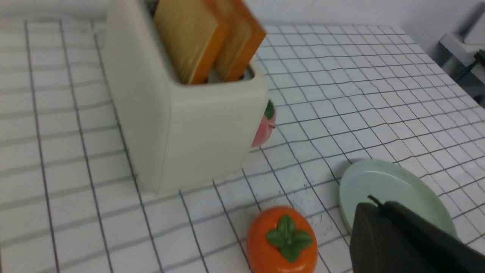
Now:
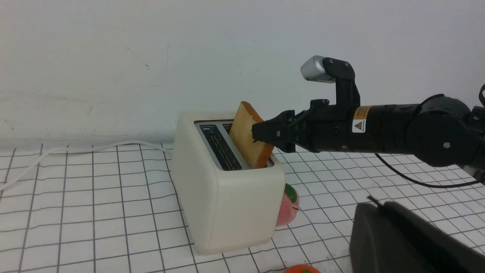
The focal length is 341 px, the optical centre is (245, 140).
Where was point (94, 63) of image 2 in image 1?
out of view
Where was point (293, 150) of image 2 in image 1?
moved
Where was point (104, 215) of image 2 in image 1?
[9, 135]
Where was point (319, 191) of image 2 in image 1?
[296, 100]
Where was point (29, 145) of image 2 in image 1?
out of view
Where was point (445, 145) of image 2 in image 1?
moved
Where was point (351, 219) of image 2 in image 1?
[331, 136]
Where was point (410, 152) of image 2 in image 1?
moved
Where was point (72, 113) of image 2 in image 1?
out of view
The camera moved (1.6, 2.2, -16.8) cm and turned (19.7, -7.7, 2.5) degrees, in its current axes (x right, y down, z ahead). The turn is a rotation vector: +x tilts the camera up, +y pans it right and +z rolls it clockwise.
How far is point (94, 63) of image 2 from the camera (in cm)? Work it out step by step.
Match in image 1: out of view, so can't triangulate
Depth by eye: about 67.2 cm
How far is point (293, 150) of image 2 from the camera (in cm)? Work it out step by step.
Match in image 1: it moved, so can't triangulate
Depth by eye: about 44.5 cm
